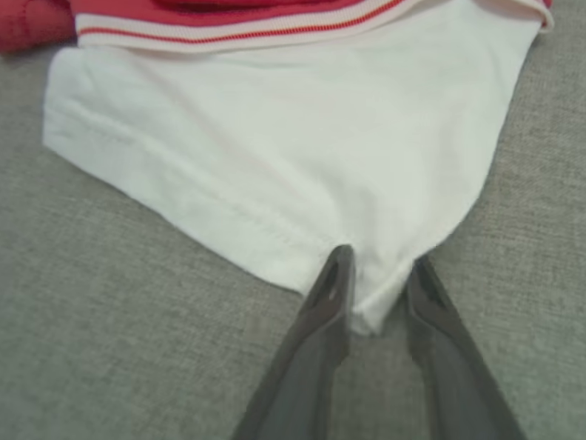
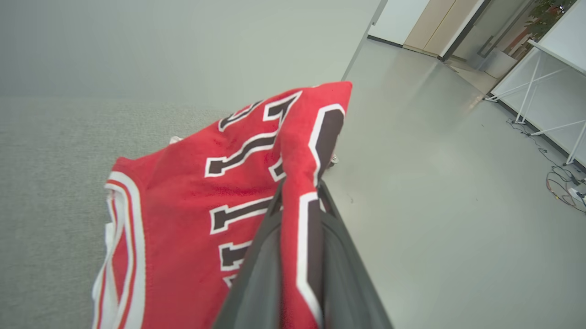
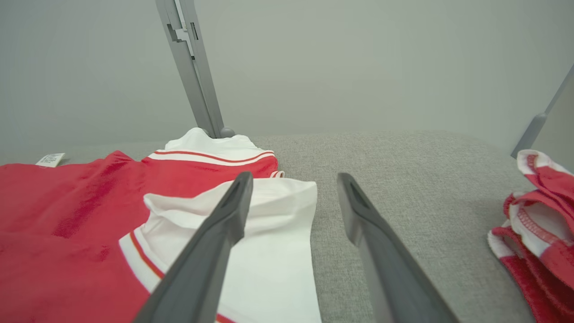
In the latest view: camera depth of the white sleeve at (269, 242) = 0.181m
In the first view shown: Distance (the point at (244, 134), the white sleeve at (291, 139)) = 0.015m
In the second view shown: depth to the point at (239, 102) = 0.724m
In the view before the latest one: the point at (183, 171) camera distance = 0.151m
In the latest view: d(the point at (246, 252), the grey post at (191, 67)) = 0.514m
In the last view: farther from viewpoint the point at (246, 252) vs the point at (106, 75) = the point at (106, 75)
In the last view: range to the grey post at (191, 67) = 0.541m
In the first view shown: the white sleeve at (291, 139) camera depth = 0.114m
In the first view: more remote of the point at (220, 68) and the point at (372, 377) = the point at (220, 68)
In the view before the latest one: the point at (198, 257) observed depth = 0.120m
